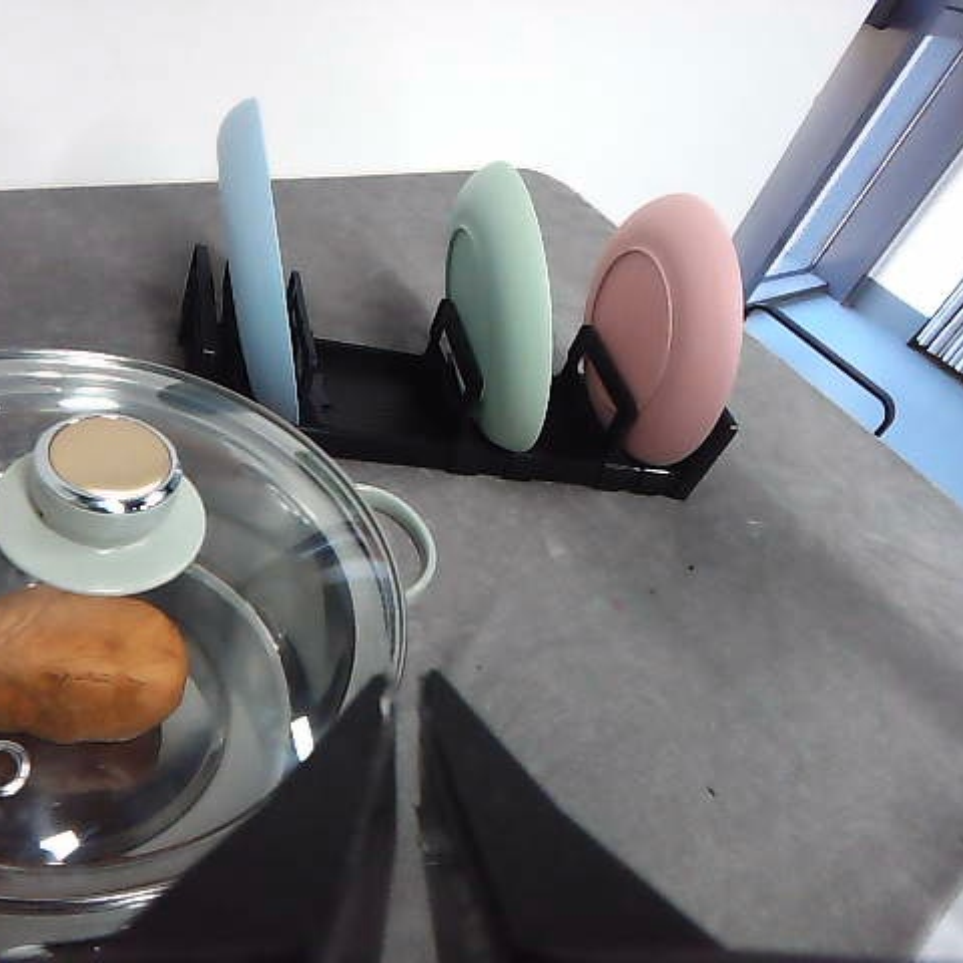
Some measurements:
Prompt: Estimate how far from the lens the pink plate at <663, 305> is. Answer in centimetres.
Response: 63.1 cm

Prompt: Measure the green plate at <498, 275> for me, longest side. Answer in centimetres.
Response: 19.3 cm

